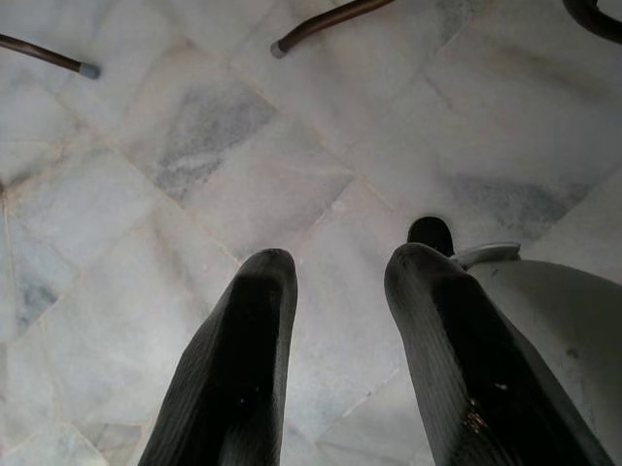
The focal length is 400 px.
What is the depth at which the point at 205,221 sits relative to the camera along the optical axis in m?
0.708

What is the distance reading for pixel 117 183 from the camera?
746mm

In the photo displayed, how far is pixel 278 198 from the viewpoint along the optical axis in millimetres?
682

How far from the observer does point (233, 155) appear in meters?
0.699

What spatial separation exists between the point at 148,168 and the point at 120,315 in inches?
11.00

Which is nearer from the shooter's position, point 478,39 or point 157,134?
point 478,39

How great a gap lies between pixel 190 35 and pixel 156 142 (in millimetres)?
205

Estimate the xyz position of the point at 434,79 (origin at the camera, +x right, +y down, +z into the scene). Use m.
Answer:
(0.194, -0.246, 0.636)

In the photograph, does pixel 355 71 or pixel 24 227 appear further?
pixel 24 227

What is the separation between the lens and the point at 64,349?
0.760 m

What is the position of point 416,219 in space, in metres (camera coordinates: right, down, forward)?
(0.164, -0.019, 0.637)

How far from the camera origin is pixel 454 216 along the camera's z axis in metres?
0.628

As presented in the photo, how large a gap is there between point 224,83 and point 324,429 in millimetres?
624

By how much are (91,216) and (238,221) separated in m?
0.300

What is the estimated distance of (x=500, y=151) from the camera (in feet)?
2.029

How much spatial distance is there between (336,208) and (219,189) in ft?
0.700

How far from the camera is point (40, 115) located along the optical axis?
2.602ft

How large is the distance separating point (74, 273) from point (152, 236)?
181mm

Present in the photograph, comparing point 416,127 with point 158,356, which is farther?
point 158,356

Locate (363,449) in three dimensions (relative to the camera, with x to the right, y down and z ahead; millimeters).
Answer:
(81, 358, 648)

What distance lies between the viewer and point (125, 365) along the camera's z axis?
28.95 inches
